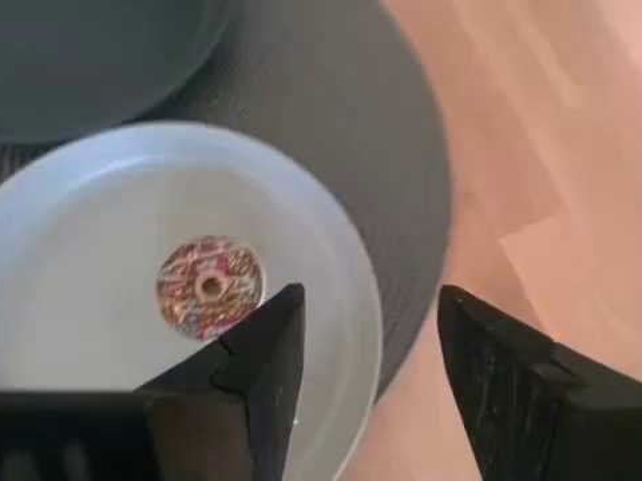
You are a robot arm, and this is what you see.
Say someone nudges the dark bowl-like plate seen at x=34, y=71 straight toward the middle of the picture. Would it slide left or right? right
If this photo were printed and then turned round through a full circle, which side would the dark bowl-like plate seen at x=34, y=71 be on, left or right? left
